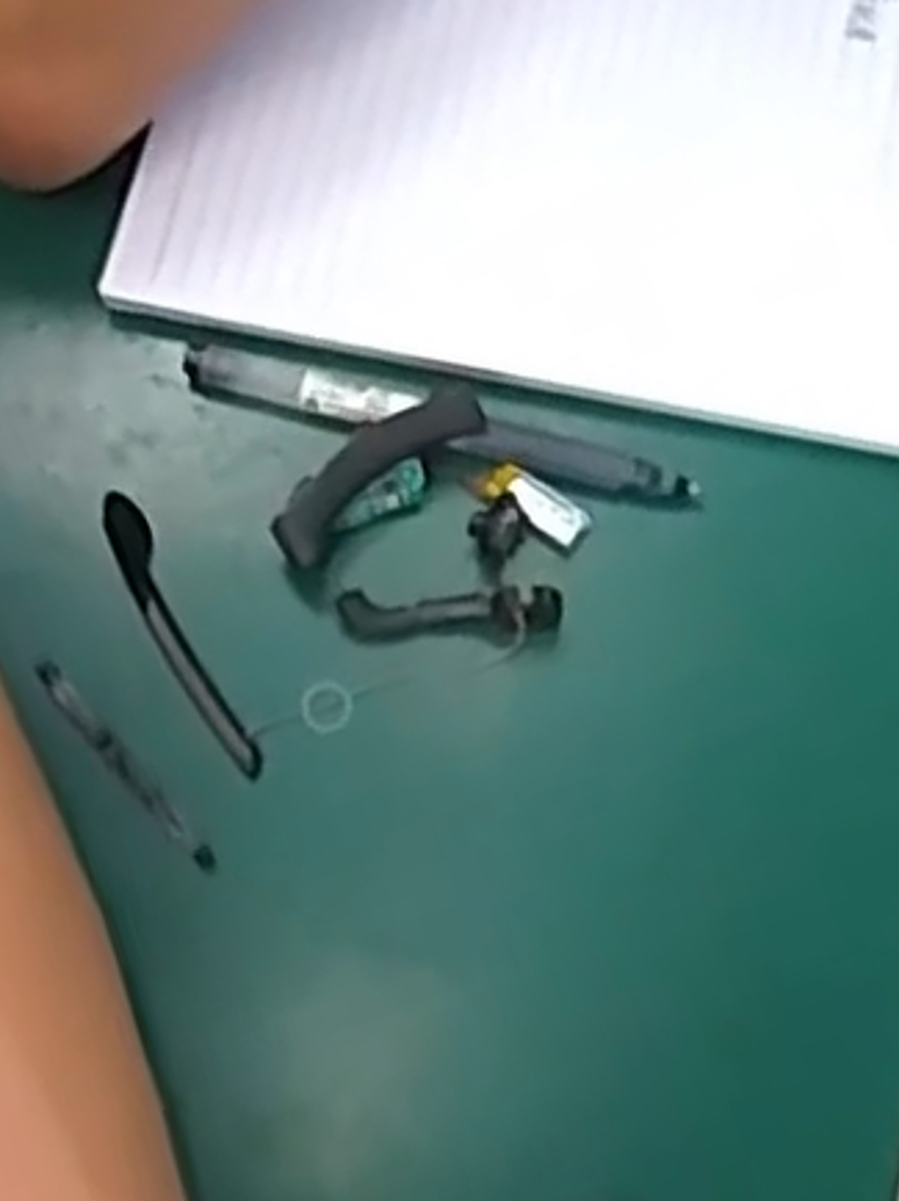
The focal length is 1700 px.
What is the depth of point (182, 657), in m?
0.391
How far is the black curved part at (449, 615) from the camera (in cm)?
39.1
